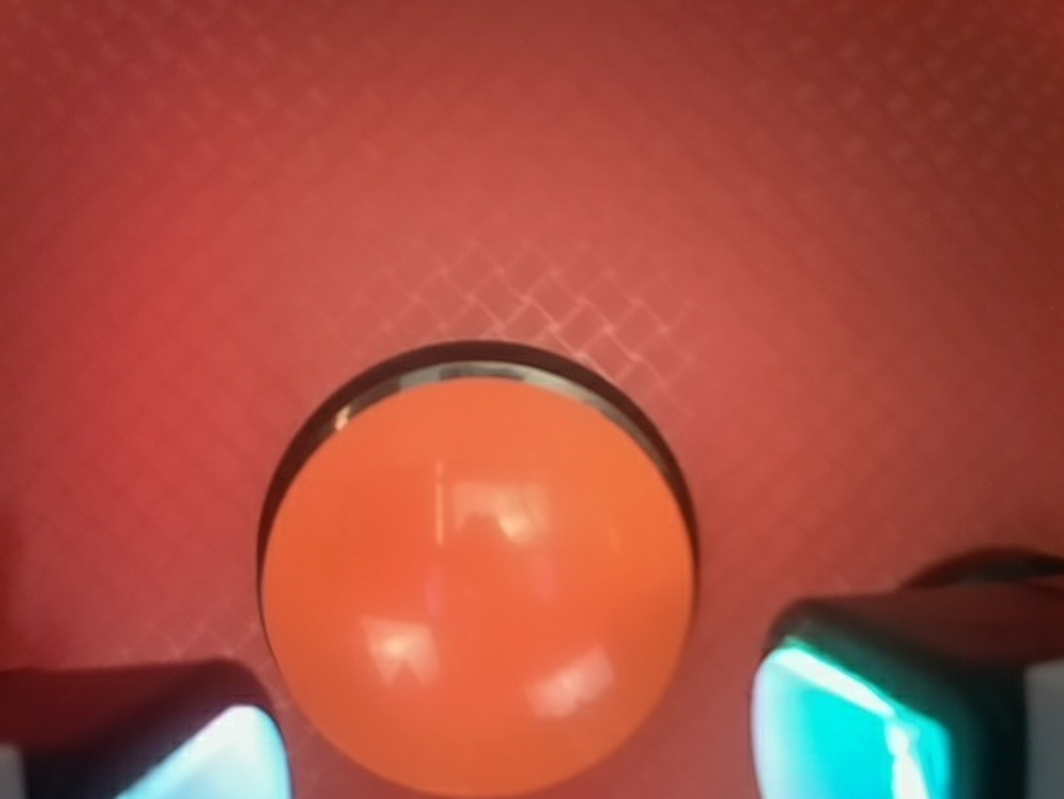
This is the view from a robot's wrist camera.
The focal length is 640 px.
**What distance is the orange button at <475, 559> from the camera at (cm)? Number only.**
10.5

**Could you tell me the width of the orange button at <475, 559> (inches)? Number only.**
2.8

